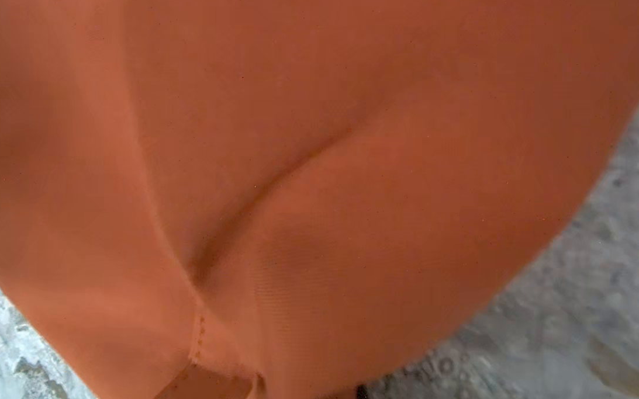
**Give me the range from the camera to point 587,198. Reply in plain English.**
About 7.9 centimeters.

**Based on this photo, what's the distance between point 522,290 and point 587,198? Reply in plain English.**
Close to 2.3 centimeters.

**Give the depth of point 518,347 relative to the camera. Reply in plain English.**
Looks like 9.1 centimeters.

